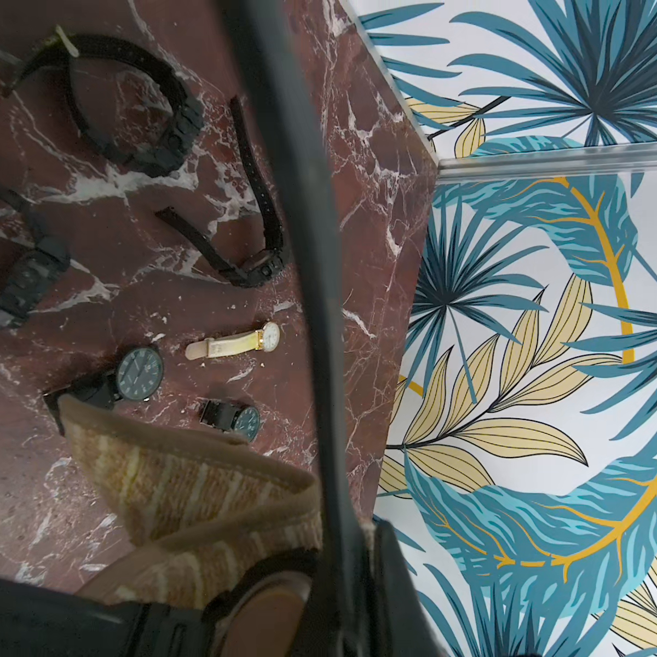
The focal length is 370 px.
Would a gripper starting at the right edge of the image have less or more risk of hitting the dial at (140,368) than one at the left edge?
Less

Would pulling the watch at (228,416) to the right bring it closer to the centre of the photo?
Yes

